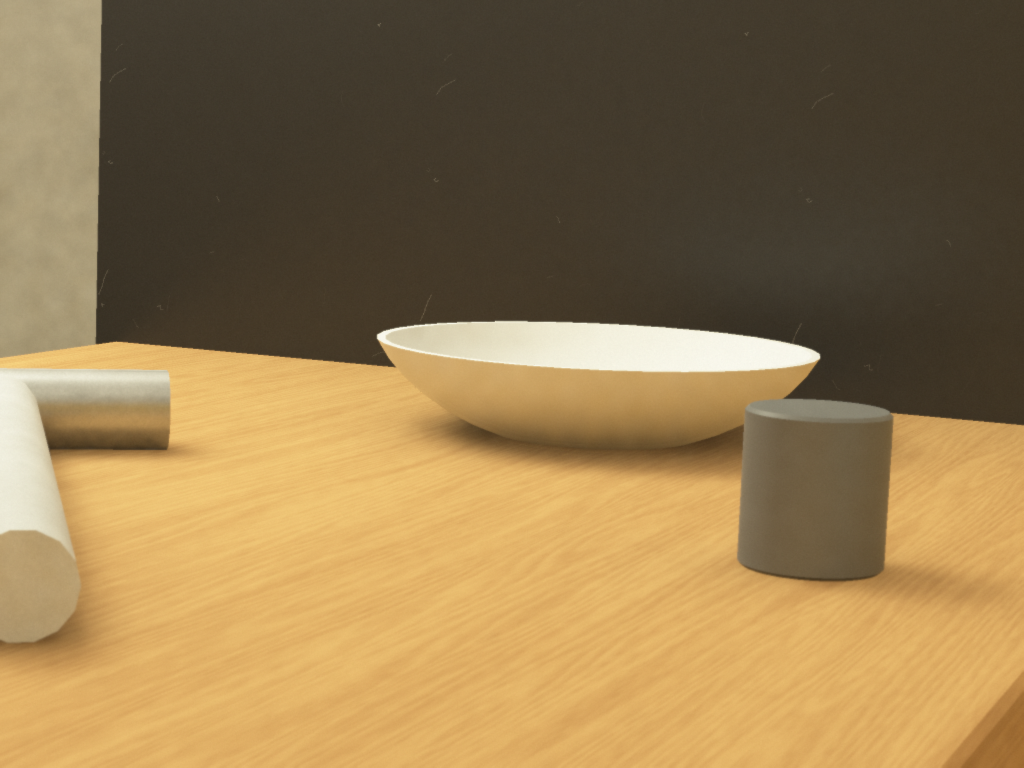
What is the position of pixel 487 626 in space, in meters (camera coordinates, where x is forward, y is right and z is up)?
(0.507, -0.006, -0.056)

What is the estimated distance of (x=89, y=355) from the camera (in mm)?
1002

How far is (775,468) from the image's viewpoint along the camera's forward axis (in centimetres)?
57.2

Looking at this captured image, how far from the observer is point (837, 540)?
570 millimetres

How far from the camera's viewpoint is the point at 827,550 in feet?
1.870

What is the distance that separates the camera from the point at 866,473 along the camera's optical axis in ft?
1.873

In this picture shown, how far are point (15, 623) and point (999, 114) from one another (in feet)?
1.764

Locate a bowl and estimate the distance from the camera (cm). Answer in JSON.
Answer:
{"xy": [593, 393], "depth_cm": 74.3}

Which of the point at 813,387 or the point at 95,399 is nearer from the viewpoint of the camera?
the point at 95,399

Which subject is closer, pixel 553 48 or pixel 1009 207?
pixel 1009 207

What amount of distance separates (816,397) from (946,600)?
375 millimetres

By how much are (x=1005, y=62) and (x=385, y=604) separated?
46.1 cm

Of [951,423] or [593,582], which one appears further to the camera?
[951,423]

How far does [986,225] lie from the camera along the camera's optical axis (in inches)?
35.11

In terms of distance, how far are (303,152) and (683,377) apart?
32.8cm

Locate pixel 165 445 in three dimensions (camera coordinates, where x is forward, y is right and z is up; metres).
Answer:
(0.737, -0.116, -0.021)

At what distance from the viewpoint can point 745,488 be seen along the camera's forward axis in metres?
0.583

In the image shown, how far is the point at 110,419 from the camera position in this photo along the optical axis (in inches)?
28.58
